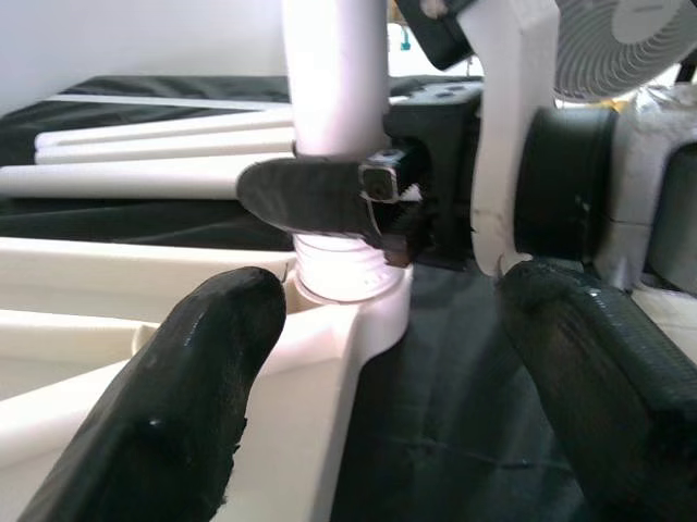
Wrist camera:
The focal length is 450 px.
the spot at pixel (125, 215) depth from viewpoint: 32.1 cm
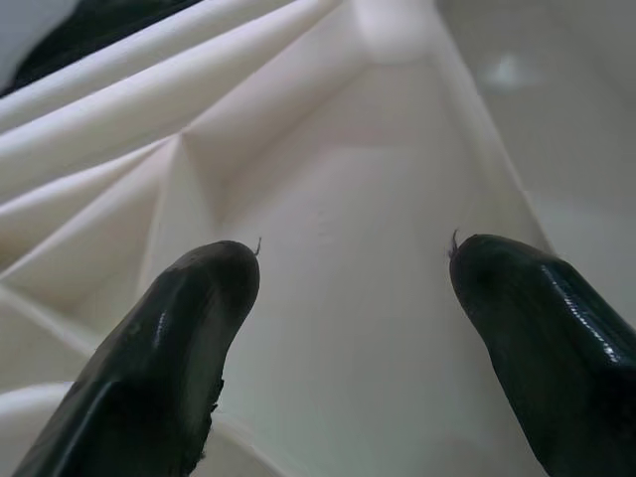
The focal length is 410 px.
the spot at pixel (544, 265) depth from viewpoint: 7.1 cm
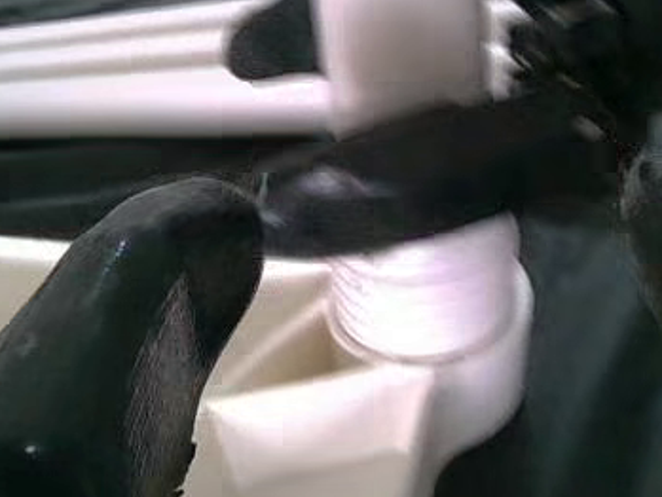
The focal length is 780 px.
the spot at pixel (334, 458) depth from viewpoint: 18.3 cm
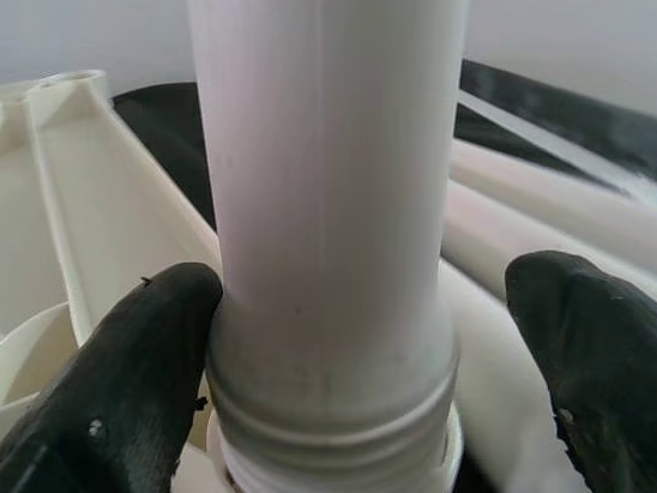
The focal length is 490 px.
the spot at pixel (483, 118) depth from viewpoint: 42.4 cm
